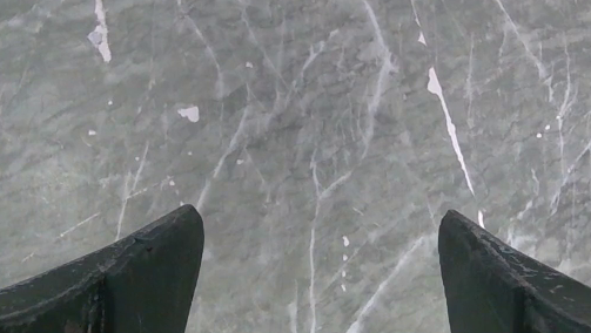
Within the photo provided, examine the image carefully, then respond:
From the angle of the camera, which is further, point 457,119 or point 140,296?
point 457,119

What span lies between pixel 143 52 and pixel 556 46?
1.043 feet

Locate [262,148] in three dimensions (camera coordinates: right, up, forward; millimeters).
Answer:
(-22, 13, 350)

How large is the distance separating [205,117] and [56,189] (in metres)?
0.102

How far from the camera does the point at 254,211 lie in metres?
0.341

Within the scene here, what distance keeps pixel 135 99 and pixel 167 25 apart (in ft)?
0.189

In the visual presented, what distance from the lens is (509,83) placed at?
38.2 centimetres

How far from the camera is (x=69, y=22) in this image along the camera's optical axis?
0.352m

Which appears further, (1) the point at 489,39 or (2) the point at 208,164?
(1) the point at 489,39

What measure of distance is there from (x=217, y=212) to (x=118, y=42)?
0.442 ft

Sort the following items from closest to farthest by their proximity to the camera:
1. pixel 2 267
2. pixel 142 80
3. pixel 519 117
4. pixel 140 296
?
pixel 140 296, pixel 2 267, pixel 142 80, pixel 519 117

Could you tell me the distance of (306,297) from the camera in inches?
13.17

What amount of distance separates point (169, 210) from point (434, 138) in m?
0.191

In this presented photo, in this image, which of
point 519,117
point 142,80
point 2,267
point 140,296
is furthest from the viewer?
point 519,117

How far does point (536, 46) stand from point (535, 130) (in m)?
0.072

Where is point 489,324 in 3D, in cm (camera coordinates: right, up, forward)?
(3.8, -3.1, 9.6)

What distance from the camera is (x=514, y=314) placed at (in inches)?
3.26

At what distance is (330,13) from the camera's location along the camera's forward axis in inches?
14.79

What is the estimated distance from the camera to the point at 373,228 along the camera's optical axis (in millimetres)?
348

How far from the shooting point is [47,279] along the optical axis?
0.313 feet

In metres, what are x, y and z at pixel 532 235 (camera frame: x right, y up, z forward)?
(0.175, -0.051, 0.360)

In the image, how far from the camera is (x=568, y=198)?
36.9 cm
